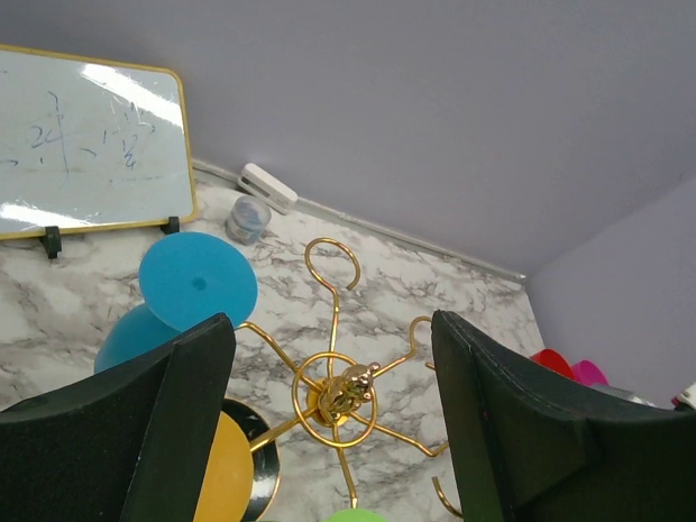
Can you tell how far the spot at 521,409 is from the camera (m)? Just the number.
0.072
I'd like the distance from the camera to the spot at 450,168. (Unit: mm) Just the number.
804
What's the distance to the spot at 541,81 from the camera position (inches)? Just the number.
26.2
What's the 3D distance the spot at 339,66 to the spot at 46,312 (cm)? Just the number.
48.8
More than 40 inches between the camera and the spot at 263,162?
No.
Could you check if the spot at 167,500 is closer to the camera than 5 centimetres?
No.
